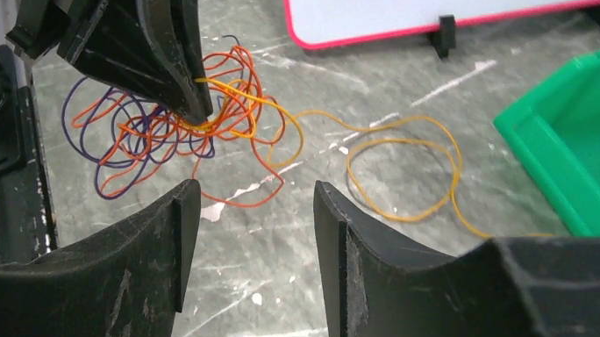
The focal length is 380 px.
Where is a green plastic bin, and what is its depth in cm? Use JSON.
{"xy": [567, 127], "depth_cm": 31.3}
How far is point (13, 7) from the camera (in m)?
0.529
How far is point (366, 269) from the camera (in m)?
0.068
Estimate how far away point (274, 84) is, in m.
0.386
